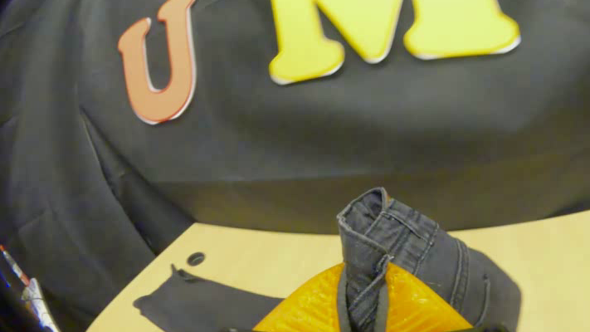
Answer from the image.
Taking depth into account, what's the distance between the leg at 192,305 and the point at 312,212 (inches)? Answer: 13.1
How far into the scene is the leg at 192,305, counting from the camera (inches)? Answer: 16.6
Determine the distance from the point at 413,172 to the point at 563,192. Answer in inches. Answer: 12.2
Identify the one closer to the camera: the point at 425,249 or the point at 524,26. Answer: point at 425,249
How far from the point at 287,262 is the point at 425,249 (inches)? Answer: 15.8
